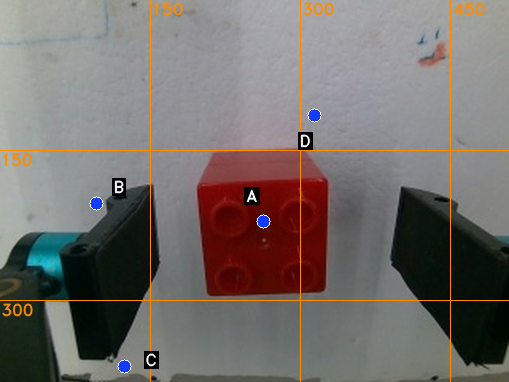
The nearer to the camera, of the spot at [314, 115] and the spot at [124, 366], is the spot at [314, 115].
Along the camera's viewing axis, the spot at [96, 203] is 12.2 cm out.
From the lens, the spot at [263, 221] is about 8.2 cm away.
